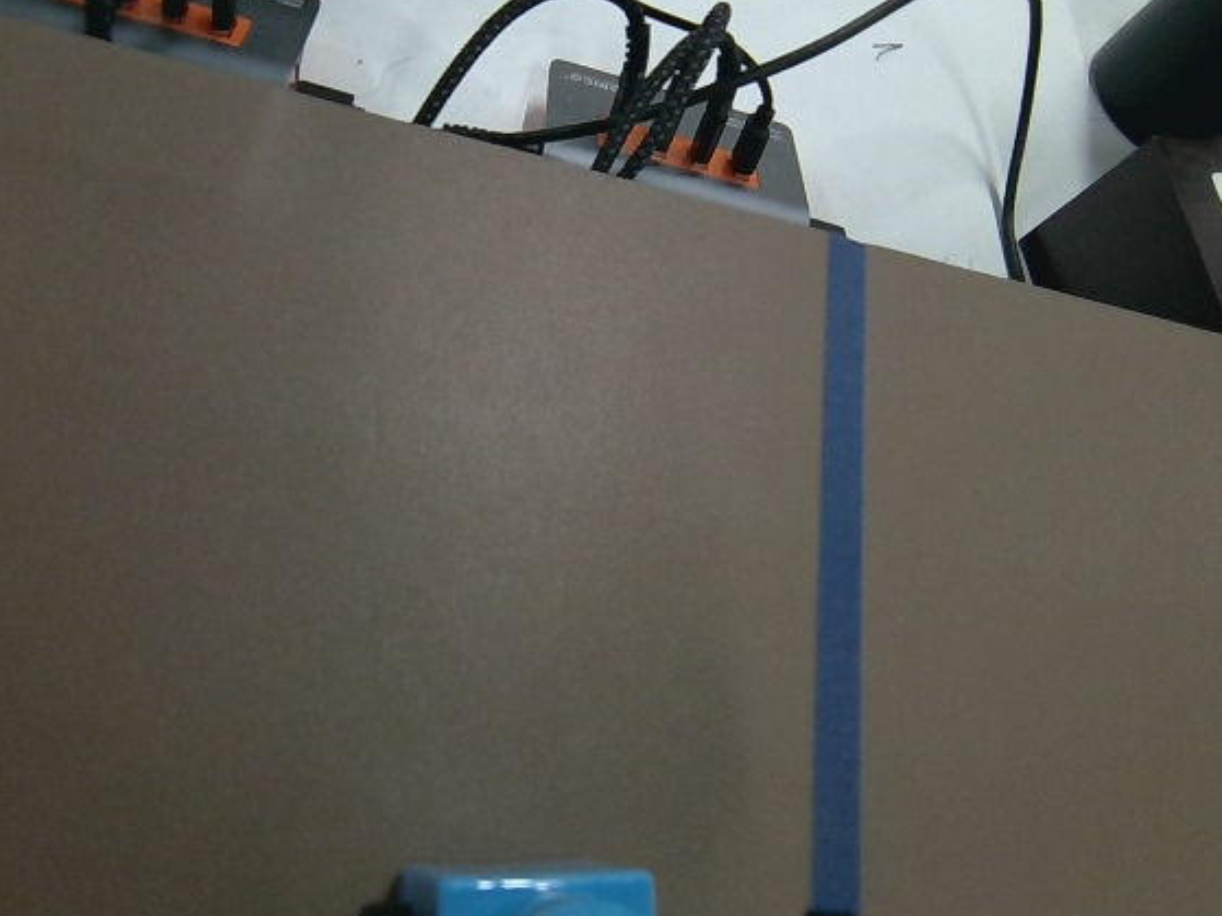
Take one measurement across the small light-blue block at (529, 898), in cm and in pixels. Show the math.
Physical size ≈ 4.4 cm
Endpoints: (392, 898), (654, 898)
Apparent size = 654 - 392 = 262 px
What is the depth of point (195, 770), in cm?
16.8
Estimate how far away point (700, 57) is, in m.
0.282
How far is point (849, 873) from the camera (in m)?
0.189
